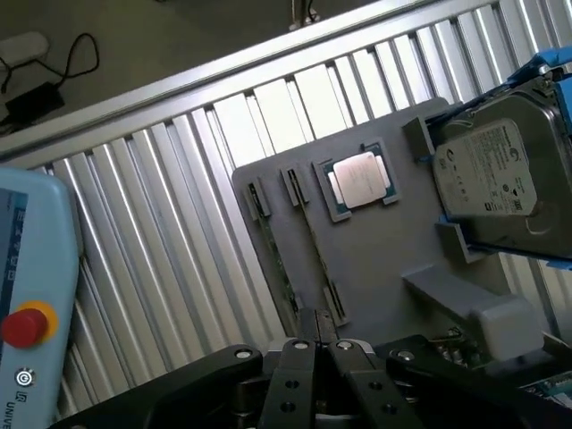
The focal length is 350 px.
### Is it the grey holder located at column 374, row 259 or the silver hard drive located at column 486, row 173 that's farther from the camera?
the grey holder

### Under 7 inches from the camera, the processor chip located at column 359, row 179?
nope

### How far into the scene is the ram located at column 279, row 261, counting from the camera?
roughly 12.5 inches

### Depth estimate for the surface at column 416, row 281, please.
roughly 11.7 inches

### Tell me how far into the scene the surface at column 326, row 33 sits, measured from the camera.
roughly 12.6 inches

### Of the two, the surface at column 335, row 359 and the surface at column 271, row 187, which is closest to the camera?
the surface at column 335, row 359

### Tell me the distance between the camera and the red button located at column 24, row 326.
roughly 10.9 inches

